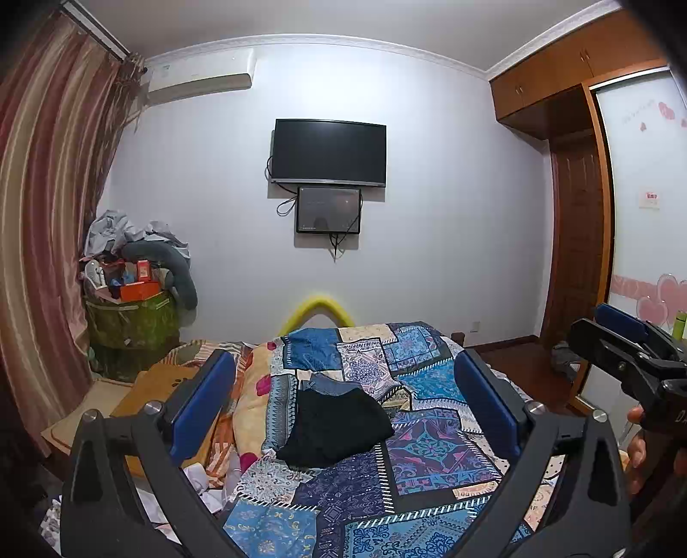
the TV @ column 329, row 153 camera range = 1.53 m.
the patterned blue quilt @ column 430, row 434 / the TV @ column 329, row 153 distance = 1.56 m.
which nearer the folded blue garment @ column 329, row 382 vs the patterned blue quilt @ column 430, row 434 = The patterned blue quilt.
pixel column 430, row 428 distance from lens = 0.50 m.
pixel column 518, row 305 distance to camera = 2.08 m.
dist pixel column 369, row 108 to the folded blue garment @ column 329, row 382 = 1.73 m.
estimated depth of pixel column 424, row 487 = 0.31 m.
